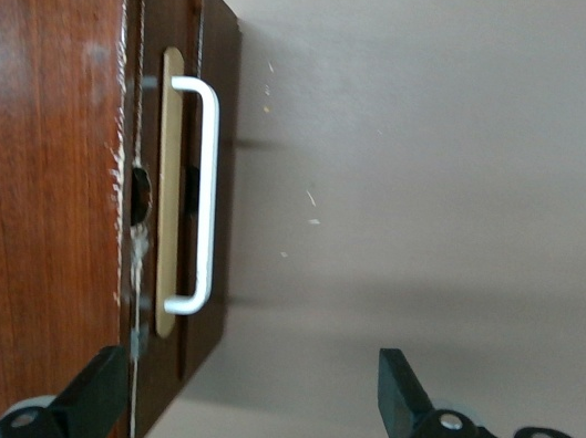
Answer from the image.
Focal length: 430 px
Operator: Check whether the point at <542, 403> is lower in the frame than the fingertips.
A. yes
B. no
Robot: A
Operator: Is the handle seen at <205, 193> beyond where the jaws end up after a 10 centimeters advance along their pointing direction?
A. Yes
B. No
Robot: A
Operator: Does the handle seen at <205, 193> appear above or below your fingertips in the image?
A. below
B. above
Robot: B
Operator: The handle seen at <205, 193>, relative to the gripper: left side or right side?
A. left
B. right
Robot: A
